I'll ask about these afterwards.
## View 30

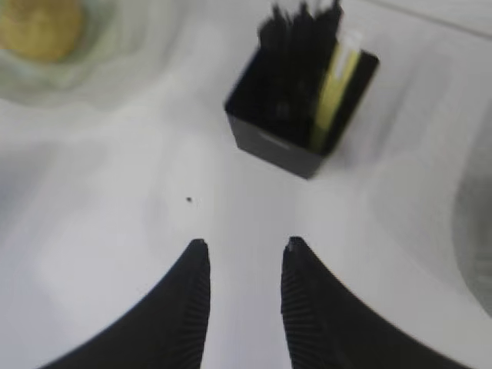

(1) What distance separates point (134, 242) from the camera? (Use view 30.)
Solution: About 328 millimetres.
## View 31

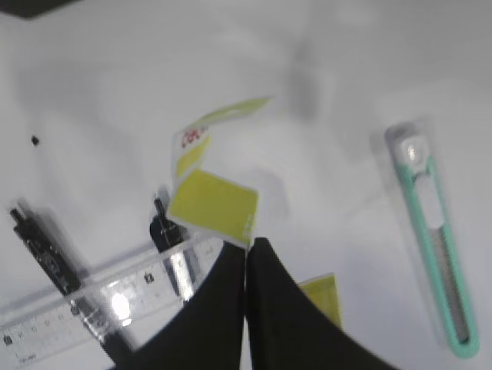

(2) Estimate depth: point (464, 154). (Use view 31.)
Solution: The depth is 194 millimetres.
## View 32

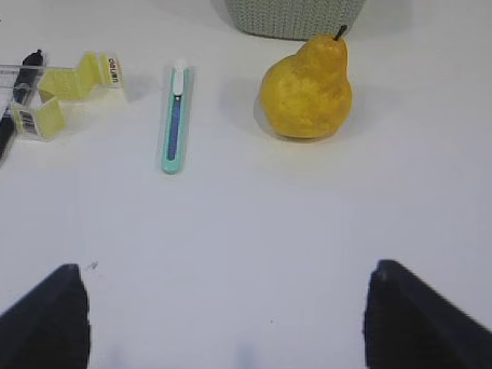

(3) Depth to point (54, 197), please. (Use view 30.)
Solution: I'd say 344 millimetres.
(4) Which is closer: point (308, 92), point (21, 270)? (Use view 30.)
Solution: Point (308, 92), by the look of it.
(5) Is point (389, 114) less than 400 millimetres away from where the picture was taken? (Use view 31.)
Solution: Yes.
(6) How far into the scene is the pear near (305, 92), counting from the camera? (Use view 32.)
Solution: Roughly 403 millimetres from the viewpoint.
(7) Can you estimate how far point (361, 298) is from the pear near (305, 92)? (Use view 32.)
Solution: It comes to 156 millimetres.
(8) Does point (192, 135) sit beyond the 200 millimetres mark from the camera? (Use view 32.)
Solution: Yes.
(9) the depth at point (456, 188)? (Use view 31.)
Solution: About 198 millimetres.
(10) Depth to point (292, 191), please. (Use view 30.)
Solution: It's about 324 millimetres away.
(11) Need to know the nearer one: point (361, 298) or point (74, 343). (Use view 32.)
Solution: Closer: point (74, 343)
